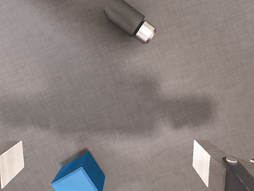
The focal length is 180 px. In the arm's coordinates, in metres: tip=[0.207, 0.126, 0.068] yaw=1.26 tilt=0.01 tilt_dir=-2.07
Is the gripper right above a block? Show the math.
Block: pixel (79, 175)
Spot straight below the gripper: (114, 127)
Offset right in the image ≈ -0.025 m
Offset up in the image ≈ -0.029 m
Image right, in the arm's axes = (cos(yaw), sin(yaw)) = (cos(1.26), sin(1.26)) = (0.306, 0.952)
Image up, in the arm's axes = (-sin(yaw), cos(yaw)) = (-0.952, 0.306)
Move = offset right × image right + offset up × image up = -0.025 × (0.306, 0.952) + (-0.029) × (-0.952, 0.306) = (0.020, -0.033) m
Goal = tip + move = (0.207, 0.126) + (0.020, -0.033) = (0.227, 0.093) m
Length of the move = √(0.020² + (-0.033)²) = 0.039 m
Lined up (within 0.02 m)? 0.039 ≥ 0.02, so no
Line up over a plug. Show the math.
Plug: pixel (129, 20)
Spot straight below the gripper: (114, 127)
Offset right in the image ≈ 0.013 m
Offset up in the image ≈ 0.089 m
Image right, in the arm's axes = (cos(yaw), sin(yaw)) = (cos(1.26), sin(1.26)) = (0.306, 0.952)
Image up, in the arm's axes = (-sin(yaw), cos(yaw)) = (-0.952, 0.306)
Move = offset right × image right + offset up × image up = 0.013 × (0.306, 0.952) + 0.089 × (-0.952, 0.306) = (-0.081, 0.040) m
Goal = tip + move = (0.207, 0.126) + (-0.081, 0.040) = (0.126, 0.166) m
Length of the move = √((-0.081)² + 0.040²) = 0.090 m
Lined up before moving (within 0.02 m)? 0.090 ≥ 0.02, so no
